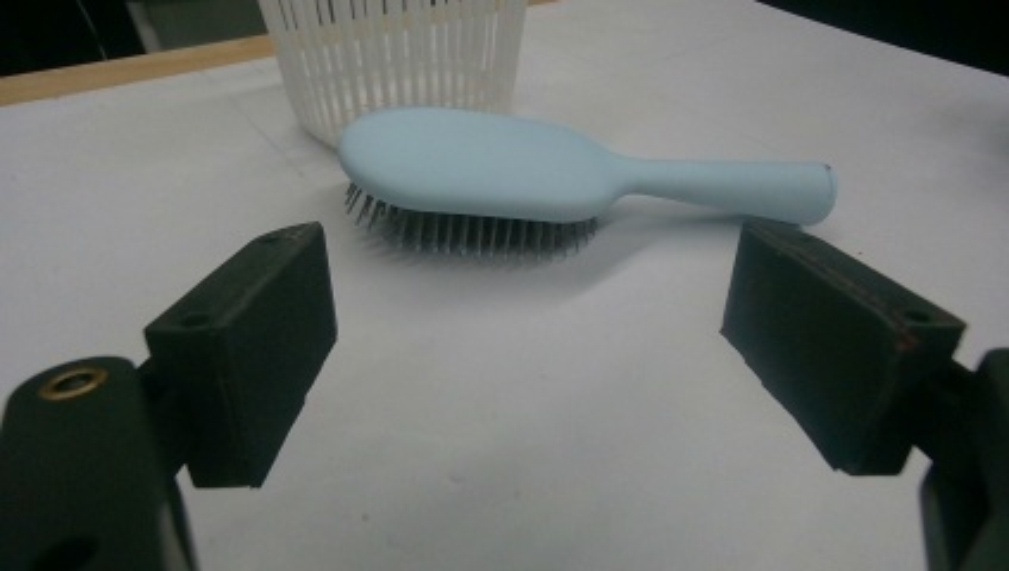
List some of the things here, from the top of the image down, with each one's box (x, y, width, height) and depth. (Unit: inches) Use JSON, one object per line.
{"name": "white plastic basket", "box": [259, 0, 267, 145], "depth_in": 9.5}
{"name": "light blue hairbrush", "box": [338, 107, 497, 148], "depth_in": 7.6}

